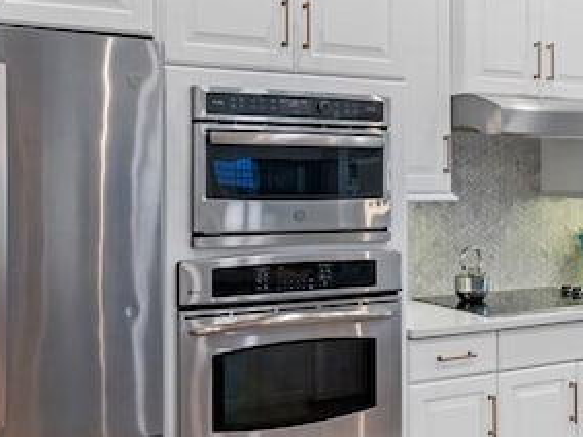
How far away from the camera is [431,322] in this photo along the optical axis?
2.85m

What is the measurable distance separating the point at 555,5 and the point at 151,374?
2242mm

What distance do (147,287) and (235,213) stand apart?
344mm

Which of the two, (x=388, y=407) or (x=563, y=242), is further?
(x=563, y=242)

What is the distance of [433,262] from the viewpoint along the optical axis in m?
3.46

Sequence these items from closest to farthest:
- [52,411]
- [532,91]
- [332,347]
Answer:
[52,411]
[332,347]
[532,91]

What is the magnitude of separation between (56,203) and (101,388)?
524 mm

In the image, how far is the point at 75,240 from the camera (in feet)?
7.23

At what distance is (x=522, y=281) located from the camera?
12.1ft

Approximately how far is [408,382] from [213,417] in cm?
71

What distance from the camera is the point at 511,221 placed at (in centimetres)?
366

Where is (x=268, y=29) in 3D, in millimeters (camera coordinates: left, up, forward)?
(70, 601, 2537)

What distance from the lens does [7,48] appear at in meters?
2.12

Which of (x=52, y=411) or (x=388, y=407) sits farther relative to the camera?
(x=388, y=407)

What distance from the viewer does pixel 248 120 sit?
2.46 metres

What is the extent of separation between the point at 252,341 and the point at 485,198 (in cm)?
156

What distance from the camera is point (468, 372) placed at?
284cm

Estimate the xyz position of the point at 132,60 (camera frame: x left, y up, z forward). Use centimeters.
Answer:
(44, 44, 226)

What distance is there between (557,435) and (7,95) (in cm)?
227

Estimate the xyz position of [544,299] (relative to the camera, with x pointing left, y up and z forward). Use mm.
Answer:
(-1061, -339, 3315)

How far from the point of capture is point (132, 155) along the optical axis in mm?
2265

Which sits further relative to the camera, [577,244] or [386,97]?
[577,244]

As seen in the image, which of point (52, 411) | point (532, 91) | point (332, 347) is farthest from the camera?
point (532, 91)
